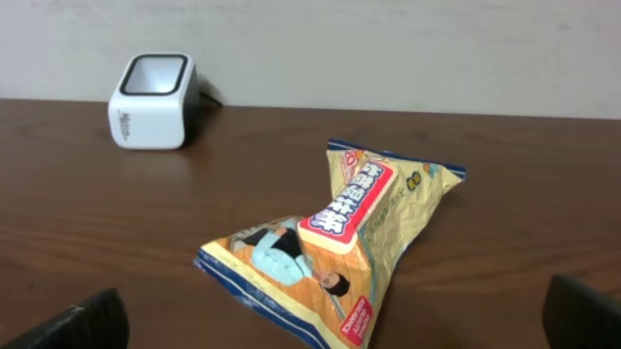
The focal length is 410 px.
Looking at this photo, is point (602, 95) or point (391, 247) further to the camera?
point (602, 95)

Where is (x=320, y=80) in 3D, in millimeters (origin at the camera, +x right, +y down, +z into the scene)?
(15, -137, 591)

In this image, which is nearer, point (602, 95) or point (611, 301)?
point (611, 301)

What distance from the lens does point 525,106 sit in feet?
1.911

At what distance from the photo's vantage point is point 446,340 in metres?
0.276

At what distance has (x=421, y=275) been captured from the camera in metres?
0.327

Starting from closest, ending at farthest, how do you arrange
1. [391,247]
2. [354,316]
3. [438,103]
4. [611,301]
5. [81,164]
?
1. [611,301]
2. [354,316]
3. [391,247]
4. [81,164]
5. [438,103]

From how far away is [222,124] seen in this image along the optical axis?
57.2 centimetres

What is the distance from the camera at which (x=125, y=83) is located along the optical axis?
508mm

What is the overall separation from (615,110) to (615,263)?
349 millimetres

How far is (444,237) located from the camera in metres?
0.366

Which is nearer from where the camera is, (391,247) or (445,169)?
(391,247)

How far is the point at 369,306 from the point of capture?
0.259 metres

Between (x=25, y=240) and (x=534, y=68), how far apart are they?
2.062ft

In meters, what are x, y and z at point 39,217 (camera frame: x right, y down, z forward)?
(-0.258, 0.041, 0.398)

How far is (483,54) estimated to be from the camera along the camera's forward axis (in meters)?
0.550

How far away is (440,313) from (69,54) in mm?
611

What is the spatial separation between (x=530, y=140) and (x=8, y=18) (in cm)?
74.1

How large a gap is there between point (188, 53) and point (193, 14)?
0.184 feet

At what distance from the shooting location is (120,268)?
339mm

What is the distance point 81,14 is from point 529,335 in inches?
25.59

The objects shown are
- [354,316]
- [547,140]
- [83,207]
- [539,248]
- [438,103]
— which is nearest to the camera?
[354,316]

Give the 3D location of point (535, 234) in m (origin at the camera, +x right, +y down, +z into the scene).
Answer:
(0.207, 0.055, 0.365)
